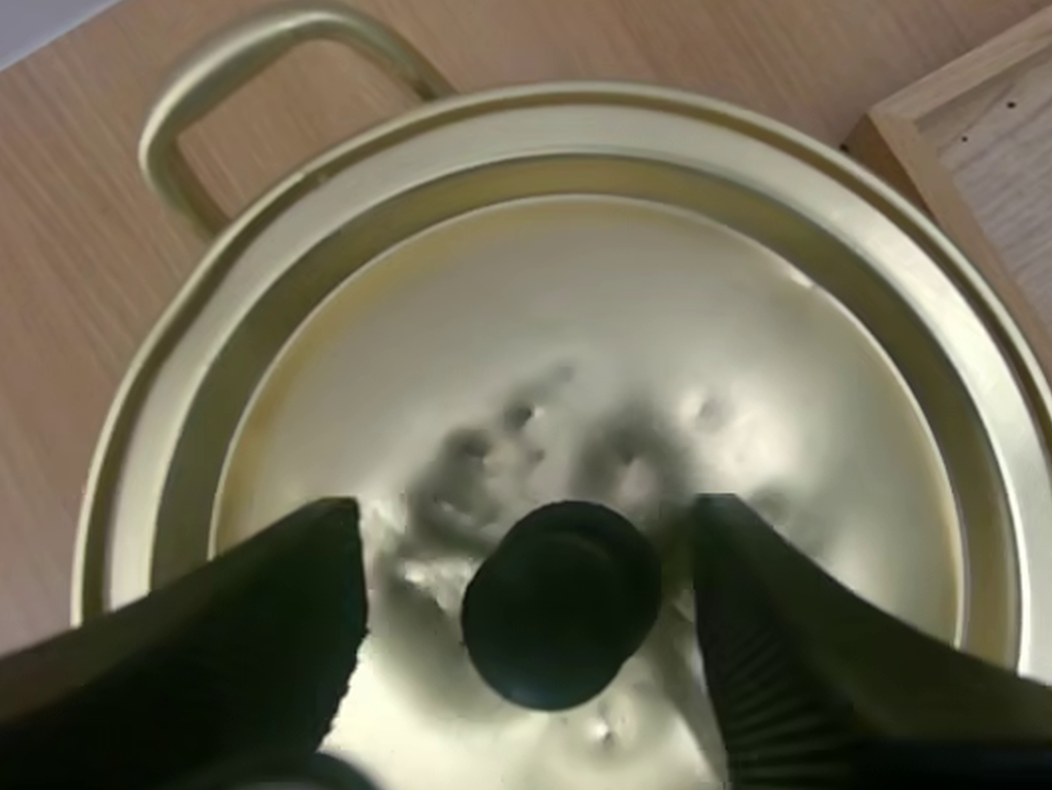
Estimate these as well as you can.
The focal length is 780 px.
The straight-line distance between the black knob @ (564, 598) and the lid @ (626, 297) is 5.3 centimeters.
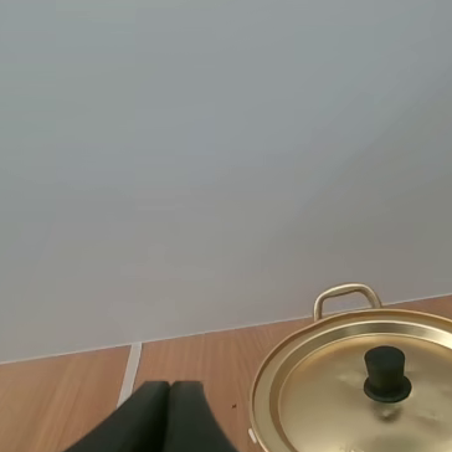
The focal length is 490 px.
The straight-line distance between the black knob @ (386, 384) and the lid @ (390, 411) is 1.6 centimeters.
